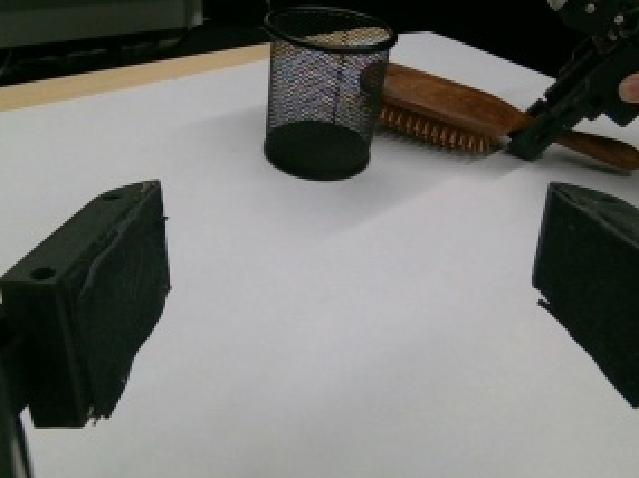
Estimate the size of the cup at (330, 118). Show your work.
Actual span ≈ 12.8 cm
Edges: (330, 7), (330, 179)
Span in the image = 179 − 7 = 172 px
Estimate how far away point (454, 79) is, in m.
0.552
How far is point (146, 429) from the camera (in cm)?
19.4
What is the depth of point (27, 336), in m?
0.066
